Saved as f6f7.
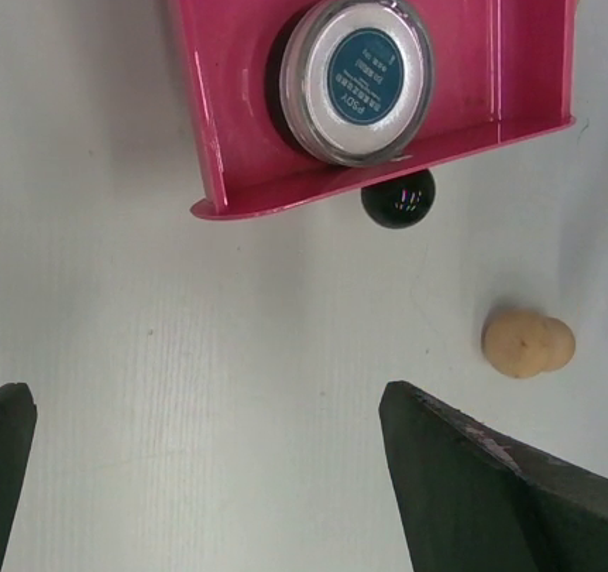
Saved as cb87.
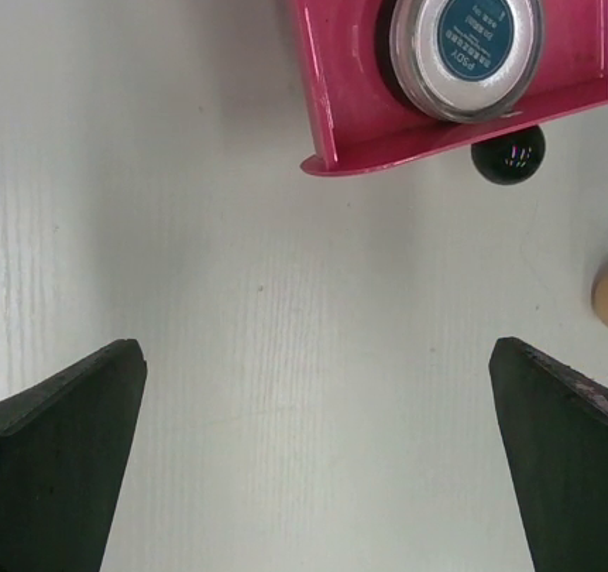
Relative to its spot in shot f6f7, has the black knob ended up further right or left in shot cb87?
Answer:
right
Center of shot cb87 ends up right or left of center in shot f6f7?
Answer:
left
